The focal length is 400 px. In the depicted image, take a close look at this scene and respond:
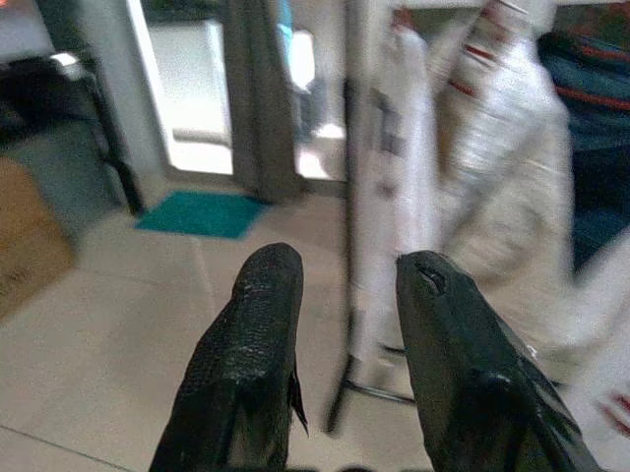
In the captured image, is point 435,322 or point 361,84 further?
point 361,84

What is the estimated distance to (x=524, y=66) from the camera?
50.3 cm

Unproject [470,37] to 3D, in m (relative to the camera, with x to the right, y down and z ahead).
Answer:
(0.225, -0.299, 0.596)

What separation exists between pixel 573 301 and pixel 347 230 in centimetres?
41.4

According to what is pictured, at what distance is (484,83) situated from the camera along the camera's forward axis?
1.960 ft

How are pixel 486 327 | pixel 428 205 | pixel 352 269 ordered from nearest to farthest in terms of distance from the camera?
pixel 486 327, pixel 428 205, pixel 352 269

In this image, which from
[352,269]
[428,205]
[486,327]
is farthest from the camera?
[352,269]

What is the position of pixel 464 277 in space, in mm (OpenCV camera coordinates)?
(28, 8, 79)

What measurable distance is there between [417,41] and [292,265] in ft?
1.73

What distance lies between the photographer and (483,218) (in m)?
0.63

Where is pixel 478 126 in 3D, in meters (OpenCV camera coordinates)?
(0.213, -0.148, 0.534)

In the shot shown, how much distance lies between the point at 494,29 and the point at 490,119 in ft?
0.50

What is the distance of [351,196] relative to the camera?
2.564ft

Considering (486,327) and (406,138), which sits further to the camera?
(406,138)

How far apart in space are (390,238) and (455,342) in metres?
0.55

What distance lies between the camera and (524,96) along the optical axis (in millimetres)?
505

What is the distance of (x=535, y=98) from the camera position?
50.0 centimetres

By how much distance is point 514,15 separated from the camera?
0.54 metres

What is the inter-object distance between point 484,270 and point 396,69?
36.2 cm

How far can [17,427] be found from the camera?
93.2cm

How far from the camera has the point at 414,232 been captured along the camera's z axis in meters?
0.53

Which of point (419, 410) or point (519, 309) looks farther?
point (519, 309)

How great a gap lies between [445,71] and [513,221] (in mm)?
247
